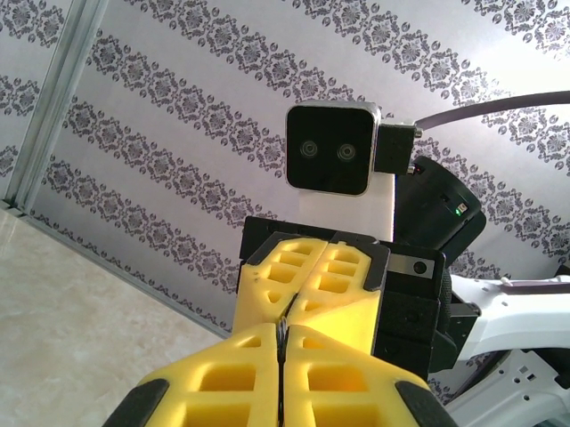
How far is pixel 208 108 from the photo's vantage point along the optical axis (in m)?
0.653

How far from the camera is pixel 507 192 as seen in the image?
0.632 metres

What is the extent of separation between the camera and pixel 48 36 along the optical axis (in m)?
0.600

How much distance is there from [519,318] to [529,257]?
0.453 metres

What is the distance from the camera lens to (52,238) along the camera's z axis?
659 mm

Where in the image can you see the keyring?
(283, 331)

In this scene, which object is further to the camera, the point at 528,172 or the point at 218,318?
the point at 218,318

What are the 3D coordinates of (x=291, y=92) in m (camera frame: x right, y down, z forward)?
(0.023, -0.224, 0.629)

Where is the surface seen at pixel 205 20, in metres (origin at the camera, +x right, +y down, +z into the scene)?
(-0.131, -0.348, 0.615)

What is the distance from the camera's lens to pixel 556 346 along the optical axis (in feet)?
1.046

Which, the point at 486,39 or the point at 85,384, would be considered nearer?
the point at 85,384

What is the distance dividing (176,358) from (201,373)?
55.4cm

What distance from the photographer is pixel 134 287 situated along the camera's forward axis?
656mm

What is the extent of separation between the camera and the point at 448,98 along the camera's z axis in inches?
23.67

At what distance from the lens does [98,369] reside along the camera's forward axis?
47.3 centimetres

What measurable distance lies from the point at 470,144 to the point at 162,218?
0.603 metres

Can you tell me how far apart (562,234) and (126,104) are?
33.65 inches

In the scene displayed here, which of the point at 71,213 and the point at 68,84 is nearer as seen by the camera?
the point at 68,84
